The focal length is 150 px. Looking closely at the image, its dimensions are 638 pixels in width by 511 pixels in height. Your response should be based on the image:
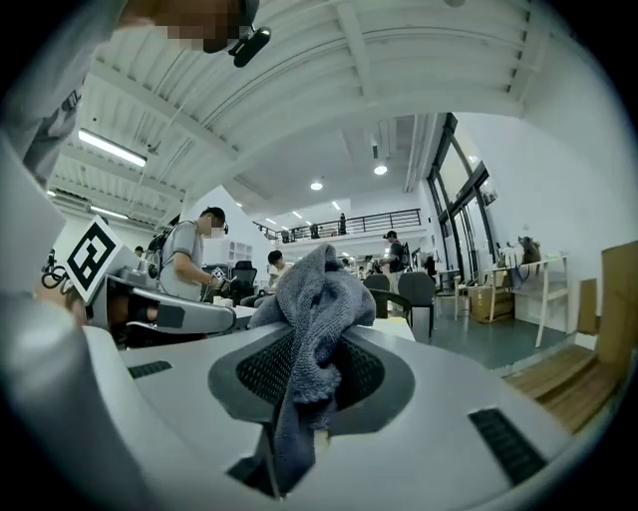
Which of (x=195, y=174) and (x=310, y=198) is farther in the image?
(x=310, y=198)

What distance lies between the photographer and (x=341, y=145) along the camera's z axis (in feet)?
14.624

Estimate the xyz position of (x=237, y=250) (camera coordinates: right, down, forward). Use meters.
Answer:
(-2.346, -0.031, 4.150)

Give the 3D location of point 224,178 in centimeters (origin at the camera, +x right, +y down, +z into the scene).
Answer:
(-147.5, -116.8, 204.7)

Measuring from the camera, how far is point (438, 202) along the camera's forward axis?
4.371 m

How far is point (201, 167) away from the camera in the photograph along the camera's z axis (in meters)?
1.992

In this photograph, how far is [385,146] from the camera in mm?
4344

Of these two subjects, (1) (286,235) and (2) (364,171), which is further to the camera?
(1) (286,235)

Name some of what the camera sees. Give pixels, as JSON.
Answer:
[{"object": "cloth", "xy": [314, 320]}]

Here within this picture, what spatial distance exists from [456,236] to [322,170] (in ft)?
17.193

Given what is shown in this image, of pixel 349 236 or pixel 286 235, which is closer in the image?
pixel 349 236

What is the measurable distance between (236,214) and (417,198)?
23.022ft

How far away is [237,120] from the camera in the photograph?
1.379m

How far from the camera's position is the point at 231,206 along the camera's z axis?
3.940 m

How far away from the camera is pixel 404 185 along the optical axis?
596.0 centimetres

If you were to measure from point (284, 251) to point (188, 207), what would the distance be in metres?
4.905

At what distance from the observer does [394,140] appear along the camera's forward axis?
4.046m

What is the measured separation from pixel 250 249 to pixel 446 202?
641.9 centimetres
